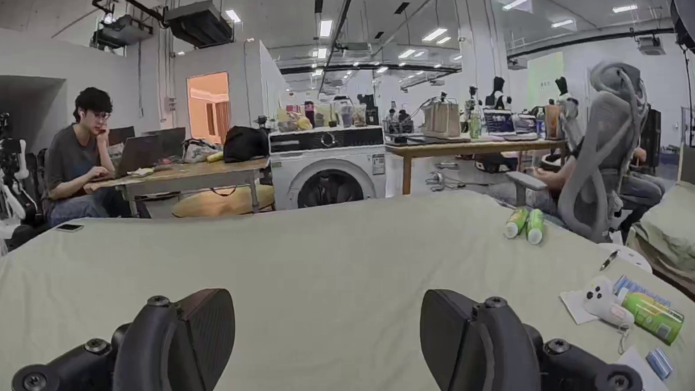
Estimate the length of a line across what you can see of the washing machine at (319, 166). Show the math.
Real size ≈ 58.0 cm
Endpoints: (272, 171), (384, 160)
Apparent size = √((384 − 272)² + (171 − 160)²) = 113 px
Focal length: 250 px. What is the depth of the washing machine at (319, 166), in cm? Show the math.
Depth = focal length × real size ÷ apparent size = 250 × 58.0 ÷ 113 = 128.3 cm
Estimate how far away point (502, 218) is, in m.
0.67
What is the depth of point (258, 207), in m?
1.36
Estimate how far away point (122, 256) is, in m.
0.57
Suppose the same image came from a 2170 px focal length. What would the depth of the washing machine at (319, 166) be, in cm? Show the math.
Depth = focal length × real size ÷ apparent size = 2170 × 58.0 ÷ 113 = 1113.8 cm
